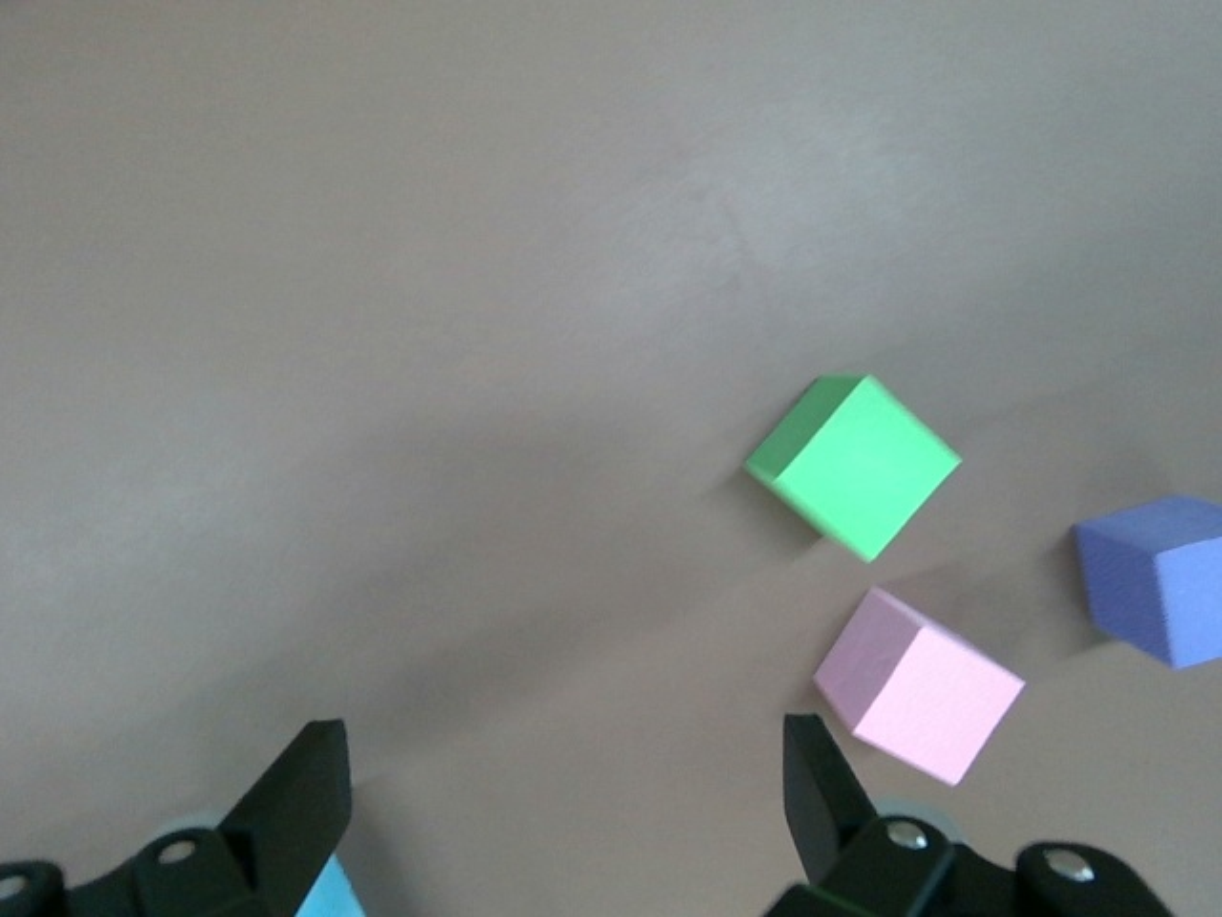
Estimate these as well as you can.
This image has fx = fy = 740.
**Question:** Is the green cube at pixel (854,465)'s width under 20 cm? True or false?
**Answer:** True

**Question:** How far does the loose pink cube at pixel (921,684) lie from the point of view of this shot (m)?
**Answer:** About 0.343 m

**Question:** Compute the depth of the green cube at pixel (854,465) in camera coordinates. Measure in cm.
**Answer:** About 33.1 cm

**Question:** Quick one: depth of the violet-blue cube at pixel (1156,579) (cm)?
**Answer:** About 34.5 cm

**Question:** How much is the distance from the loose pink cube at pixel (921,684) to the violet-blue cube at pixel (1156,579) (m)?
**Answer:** About 0.123 m

